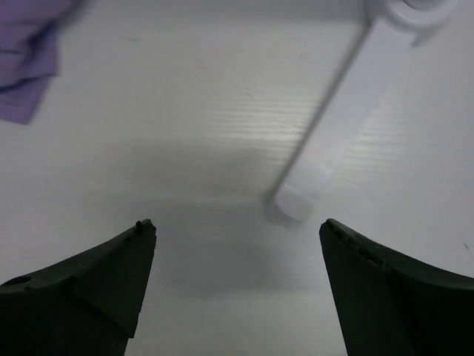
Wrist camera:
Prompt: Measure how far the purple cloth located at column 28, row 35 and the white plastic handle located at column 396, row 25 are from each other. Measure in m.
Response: 0.259 m

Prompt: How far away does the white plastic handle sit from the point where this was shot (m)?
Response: 0.194 m

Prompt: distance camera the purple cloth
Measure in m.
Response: 0.209 m

